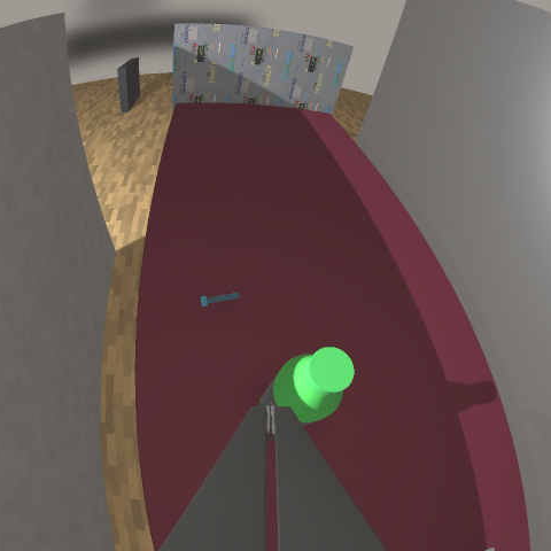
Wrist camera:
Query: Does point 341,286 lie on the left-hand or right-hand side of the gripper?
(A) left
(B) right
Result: B
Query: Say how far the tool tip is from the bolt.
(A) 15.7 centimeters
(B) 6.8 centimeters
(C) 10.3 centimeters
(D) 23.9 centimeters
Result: D
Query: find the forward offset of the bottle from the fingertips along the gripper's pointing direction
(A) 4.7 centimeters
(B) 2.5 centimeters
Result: A
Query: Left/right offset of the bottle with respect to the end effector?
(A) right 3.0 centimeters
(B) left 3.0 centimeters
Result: A
